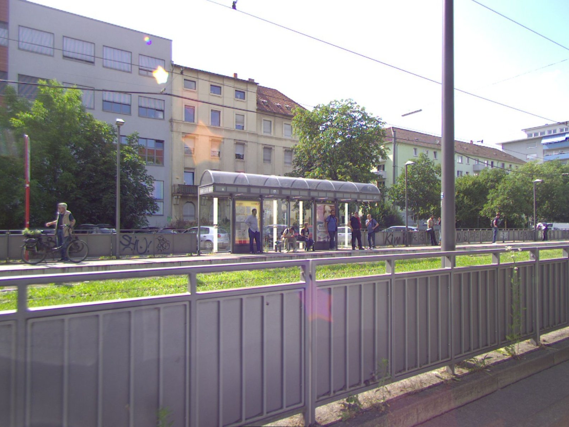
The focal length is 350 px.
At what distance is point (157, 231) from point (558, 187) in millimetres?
63817

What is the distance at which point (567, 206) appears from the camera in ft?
196

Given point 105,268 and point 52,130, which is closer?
point 105,268

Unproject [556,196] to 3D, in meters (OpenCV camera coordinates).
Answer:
(38.70, -2.34, 51.28)

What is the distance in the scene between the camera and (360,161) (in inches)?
1223

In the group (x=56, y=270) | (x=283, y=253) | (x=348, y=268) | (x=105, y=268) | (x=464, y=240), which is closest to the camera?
(x=56, y=270)

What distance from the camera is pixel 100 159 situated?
23828 mm

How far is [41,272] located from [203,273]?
407cm

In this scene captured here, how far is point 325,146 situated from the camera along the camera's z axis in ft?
125

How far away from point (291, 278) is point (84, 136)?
19.8 metres

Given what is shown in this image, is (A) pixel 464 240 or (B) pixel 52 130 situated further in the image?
(A) pixel 464 240

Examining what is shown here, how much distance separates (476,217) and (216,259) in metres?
47.1

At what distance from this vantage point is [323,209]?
16758 mm

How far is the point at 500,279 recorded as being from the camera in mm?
3294

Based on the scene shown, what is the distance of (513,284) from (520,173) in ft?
193

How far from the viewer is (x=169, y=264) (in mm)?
10466

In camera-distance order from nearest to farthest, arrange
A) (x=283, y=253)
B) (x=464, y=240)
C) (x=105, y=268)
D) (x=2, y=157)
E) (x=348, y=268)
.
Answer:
(x=105, y=268) → (x=348, y=268) → (x=283, y=253) → (x=2, y=157) → (x=464, y=240)

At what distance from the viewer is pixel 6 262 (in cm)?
950

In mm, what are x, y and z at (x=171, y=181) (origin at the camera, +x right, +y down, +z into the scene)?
(-12211, -3302, 37477)

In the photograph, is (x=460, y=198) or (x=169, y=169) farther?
(x=460, y=198)

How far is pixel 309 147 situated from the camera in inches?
1399

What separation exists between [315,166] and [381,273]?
20.7m

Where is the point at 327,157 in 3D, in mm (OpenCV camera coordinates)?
(3961, -4982, 32839)
